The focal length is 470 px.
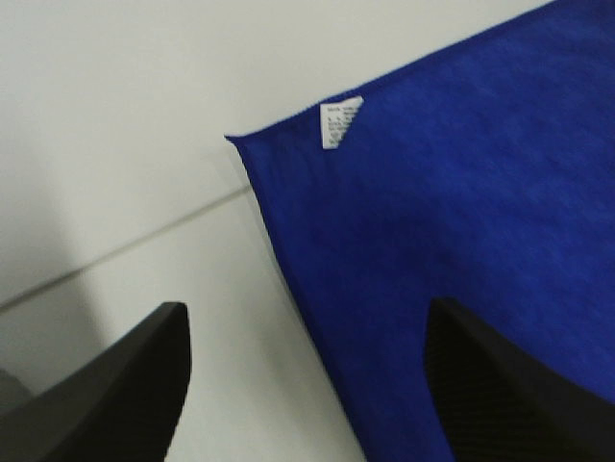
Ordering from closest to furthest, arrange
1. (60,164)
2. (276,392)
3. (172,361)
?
(172,361) → (276,392) → (60,164)

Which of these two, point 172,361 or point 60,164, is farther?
point 60,164

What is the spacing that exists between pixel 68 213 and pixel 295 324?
15.3 cm

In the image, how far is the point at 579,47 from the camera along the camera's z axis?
0.28 m

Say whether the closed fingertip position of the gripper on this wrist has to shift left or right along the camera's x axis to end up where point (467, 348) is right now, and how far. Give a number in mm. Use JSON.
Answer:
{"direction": "right", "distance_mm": 32}

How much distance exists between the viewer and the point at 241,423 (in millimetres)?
240

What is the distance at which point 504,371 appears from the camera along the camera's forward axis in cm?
8.4

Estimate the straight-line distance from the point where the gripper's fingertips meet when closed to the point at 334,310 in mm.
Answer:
131

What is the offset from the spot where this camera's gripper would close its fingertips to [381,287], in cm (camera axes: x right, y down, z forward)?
(4.0, 0.9, 13.0)

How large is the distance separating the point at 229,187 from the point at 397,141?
10.2 centimetres

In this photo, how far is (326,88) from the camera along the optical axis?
0.29 meters

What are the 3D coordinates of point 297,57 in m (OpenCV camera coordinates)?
(-0.005, -0.098, 0.304)

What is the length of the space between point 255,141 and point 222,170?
2.7 cm

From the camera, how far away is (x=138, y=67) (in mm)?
316

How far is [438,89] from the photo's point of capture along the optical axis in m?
0.28

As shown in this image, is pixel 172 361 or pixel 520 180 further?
pixel 520 180

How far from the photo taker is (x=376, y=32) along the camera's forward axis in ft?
0.99

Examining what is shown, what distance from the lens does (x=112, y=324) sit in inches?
10.33

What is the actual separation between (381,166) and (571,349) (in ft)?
0.43

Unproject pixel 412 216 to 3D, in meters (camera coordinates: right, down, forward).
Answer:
(0.059, 0.003, 0.261)

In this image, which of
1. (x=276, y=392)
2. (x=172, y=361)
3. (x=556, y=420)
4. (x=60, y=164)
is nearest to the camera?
(x=556, y=420)

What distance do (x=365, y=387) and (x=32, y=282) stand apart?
196 mm

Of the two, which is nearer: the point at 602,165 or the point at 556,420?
the point at 556,420

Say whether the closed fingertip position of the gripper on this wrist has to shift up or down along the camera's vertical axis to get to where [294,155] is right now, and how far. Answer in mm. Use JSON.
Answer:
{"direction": "up", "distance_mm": 64}

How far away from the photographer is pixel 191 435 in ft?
0.79

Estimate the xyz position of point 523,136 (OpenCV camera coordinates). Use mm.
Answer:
(122, -41, 267)

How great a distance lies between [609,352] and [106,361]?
0.23 metres
